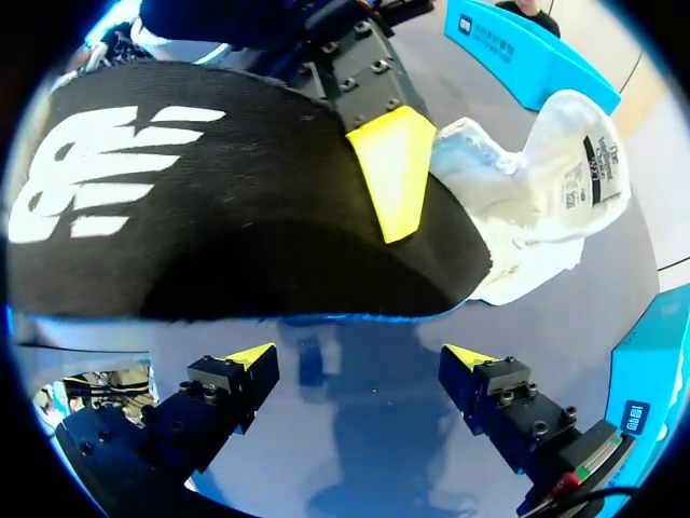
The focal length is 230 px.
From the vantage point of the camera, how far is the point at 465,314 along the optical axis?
0.605 feet

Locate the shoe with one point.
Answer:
(539, 183)

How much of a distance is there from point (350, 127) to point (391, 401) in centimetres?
19.9

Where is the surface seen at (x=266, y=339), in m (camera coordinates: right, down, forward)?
(-0.088, 0.070, 0.194)

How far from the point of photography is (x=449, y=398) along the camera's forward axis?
0.168 metres

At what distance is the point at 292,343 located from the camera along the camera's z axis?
0.191m

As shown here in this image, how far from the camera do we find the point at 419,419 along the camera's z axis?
0.166 meters

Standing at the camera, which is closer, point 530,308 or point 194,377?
point 194,377

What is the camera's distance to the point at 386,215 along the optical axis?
0.064m

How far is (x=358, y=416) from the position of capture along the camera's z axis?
0.171 metres

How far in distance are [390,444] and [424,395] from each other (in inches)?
2.33

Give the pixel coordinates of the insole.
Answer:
(217, 206)

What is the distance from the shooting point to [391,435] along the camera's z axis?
0.538ft

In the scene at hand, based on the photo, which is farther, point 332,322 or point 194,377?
point 332,322

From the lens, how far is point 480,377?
0.062m

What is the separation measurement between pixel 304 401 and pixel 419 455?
0.410 ft

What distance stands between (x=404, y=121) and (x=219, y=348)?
0.817ft

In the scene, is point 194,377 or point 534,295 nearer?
point 194,377

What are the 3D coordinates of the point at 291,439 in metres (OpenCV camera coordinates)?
(-0.067, 0.172, 0.168)
